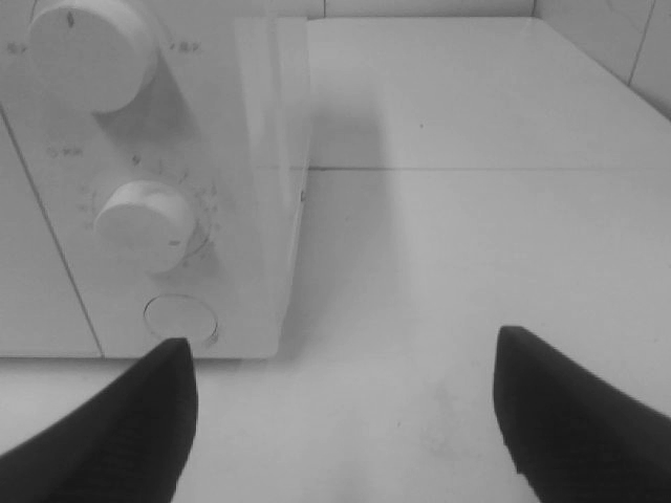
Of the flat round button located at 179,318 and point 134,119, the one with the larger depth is the flat round button located at 179,318.
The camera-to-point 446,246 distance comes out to forty centimetres.
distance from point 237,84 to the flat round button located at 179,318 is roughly thirteen centimetres
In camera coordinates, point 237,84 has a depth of nineteen centimetres.
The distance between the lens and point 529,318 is thirty-four centimetres.
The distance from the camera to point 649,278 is thirty-eight centimetres.
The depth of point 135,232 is twenty-one centimetres.
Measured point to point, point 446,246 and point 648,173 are twenty-five centimetres apart.
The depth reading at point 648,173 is fifty-one centimetres.
